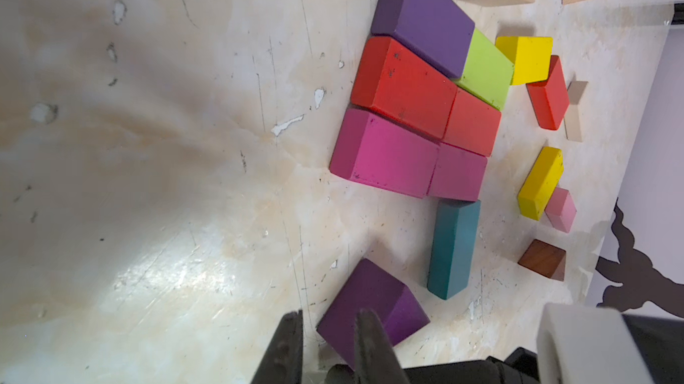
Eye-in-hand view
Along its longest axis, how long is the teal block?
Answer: 6.3 centimetres
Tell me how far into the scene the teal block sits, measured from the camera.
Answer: 21.3 centimetres
